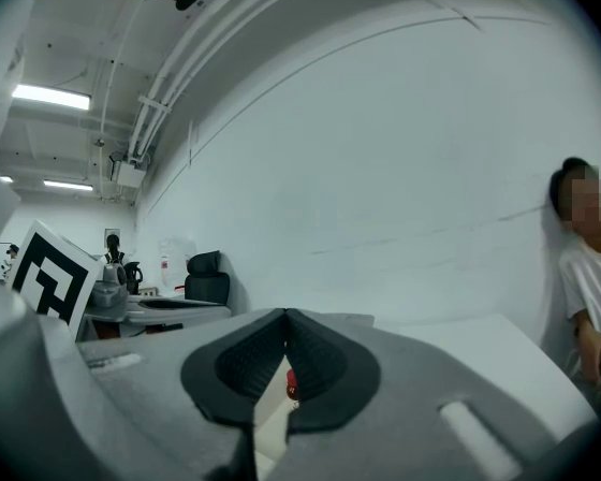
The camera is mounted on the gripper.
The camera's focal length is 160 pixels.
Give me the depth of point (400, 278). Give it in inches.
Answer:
21.1 inches
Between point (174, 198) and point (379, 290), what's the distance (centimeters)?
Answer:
209.5 centimeters
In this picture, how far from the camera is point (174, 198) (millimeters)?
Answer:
1517 millimeters
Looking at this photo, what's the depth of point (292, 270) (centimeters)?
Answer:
75.7 centimeters
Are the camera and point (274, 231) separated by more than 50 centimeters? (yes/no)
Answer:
Yes
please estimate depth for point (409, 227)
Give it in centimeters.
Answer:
52.0 centimeters
